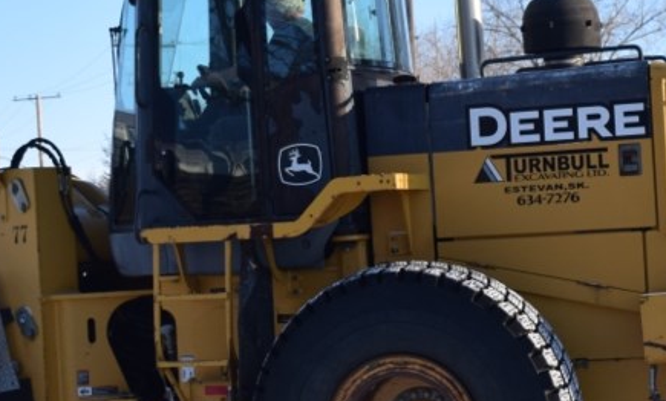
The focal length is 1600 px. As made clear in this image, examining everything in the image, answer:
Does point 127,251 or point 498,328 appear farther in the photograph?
point 127,251

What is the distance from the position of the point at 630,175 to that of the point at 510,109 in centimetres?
60

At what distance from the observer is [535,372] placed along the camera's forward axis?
6.43 metres

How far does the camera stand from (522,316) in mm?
6566

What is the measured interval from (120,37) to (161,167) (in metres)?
0.84

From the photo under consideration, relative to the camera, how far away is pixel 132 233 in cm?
799

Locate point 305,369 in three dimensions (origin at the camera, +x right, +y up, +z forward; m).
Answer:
(-0.12, -0.72, 6.78)

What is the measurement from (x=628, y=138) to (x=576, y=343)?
93 centimetres

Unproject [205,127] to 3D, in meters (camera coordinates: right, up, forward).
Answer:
(-0.61, 0.35, 7.64)

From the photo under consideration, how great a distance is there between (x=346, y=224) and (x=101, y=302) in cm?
147

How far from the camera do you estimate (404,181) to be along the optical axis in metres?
7.16

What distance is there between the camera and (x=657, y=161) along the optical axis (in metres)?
7.08

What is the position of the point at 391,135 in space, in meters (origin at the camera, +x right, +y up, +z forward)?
(0.27, 0.30, 7.43)

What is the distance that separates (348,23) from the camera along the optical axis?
7531 millimetres

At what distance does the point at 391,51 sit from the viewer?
7.90 meters

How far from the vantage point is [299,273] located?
752 centimetres

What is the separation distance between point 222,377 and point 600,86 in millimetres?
2195

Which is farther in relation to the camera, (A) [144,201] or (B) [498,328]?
(A) [144,201]

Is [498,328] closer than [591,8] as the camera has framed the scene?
Yes

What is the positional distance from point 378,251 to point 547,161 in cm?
88

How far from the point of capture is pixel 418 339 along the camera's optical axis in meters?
6.62
